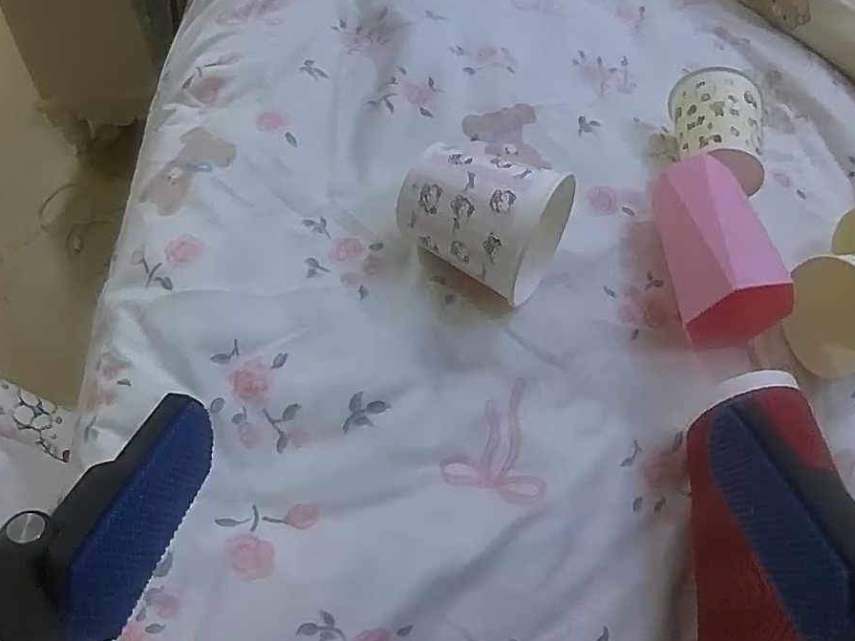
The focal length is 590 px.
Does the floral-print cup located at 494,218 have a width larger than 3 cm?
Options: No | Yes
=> Yes
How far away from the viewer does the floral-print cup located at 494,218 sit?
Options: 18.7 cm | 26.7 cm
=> 26.7 cm
